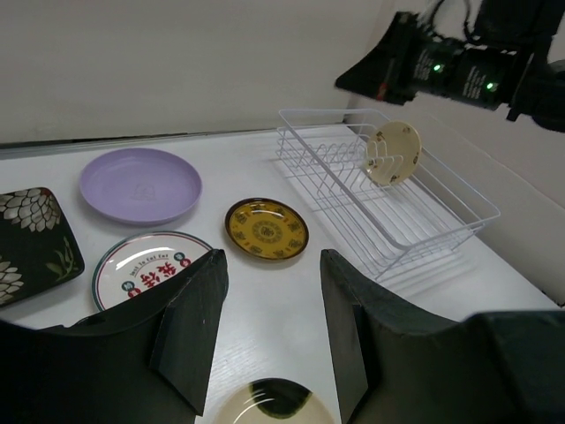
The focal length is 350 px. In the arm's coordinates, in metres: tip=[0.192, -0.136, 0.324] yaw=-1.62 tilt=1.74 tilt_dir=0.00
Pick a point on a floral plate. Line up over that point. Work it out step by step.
Floral plate: at (40, 253)
Going straight down, the gripper lands: below the picture
Gap right in the picture: about -0.255 m
Gap up in the picture: about 0.213 m
Picture right, in the arm's axes = (cos(yaw), sin(yaw)) = (cos(-1.62), sin(-1.62)) = (-0.049, -0.999)
Picture up, in the arm's axes = (-sin(yaw), cos(yaw)) = (0.999, -0.049)
Move = gap right * picture right + gap up * picture up = -0.255 * (-0.049, -0.999) + 0.213 * (0.999, -0.049) = (0.225, 0.244) m
Goal = tip + move = (0.192, -0.136) + (0.225, 0.244) = (0.417, 0.108) m
Length of the move = sqrt(0.225^2 + 0.244^2) = 0.332 m
Lined up before moving (within 0.02 m)? 0.332 >= 0.02, so no
